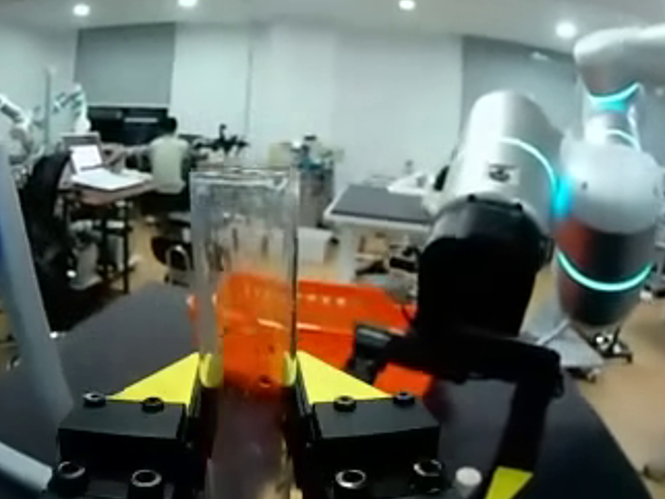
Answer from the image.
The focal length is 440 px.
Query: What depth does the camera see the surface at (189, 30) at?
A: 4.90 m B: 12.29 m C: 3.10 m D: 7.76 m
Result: A: 4.90 m
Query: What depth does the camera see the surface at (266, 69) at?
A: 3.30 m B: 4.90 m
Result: B: 4.90 m
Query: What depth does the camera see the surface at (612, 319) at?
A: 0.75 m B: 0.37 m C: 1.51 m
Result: B: 0.37 m
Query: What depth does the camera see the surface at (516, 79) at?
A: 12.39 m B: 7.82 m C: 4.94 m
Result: C: 4.94 m
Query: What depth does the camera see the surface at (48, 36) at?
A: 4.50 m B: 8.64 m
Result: A: 4.50 m
